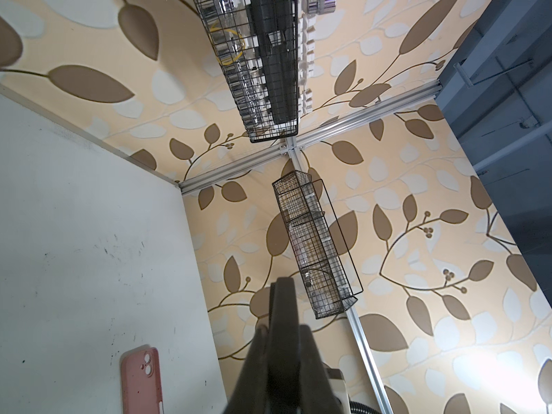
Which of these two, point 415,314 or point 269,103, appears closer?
point 269,103

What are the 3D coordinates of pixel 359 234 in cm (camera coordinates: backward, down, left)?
(-73.4, 8.2, -27.0)

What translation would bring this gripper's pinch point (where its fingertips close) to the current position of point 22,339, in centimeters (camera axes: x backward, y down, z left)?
(-18.4, 9.3, 29.6)

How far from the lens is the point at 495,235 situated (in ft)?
2.212

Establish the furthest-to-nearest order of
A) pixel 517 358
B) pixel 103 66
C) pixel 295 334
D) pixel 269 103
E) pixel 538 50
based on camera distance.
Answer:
1. pixel 538 50
2. pixel 517 358
3. pixel 103 66
4. pixel 269 103
5. pixel 295 334

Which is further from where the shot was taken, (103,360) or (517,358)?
(517,358)

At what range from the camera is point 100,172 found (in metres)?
0.476

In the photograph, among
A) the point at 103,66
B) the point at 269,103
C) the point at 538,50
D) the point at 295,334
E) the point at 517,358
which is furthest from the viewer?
the point at 538,50

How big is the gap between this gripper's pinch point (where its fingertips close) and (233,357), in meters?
0.754

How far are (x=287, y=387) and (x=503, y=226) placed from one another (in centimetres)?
92.1

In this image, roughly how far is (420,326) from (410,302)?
0.067m

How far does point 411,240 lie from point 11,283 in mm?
850

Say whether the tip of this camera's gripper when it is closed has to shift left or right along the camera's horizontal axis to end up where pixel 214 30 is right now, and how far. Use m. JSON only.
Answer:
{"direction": "left", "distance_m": 0.062}

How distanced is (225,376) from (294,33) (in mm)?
831

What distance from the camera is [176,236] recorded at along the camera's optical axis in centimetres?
67.5

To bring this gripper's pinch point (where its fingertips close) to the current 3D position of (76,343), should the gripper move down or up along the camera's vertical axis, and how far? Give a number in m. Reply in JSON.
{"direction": "down", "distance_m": 0.127}

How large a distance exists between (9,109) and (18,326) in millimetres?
288

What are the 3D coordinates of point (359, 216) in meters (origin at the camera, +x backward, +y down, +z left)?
(-0.746, 0.030, -0.273)

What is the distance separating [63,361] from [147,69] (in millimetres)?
438

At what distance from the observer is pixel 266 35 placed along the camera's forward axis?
251 millimetres

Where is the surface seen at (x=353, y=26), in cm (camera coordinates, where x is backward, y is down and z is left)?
(-47.6, -35.3, -16.3)

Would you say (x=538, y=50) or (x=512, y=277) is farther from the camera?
(x=538, y=50)

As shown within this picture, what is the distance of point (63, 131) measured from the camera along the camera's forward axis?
426 mm

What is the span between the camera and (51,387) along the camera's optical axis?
0.287m

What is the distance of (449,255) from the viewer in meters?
0.683

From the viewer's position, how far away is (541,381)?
58.9 centimetres

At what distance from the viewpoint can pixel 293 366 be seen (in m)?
0.069
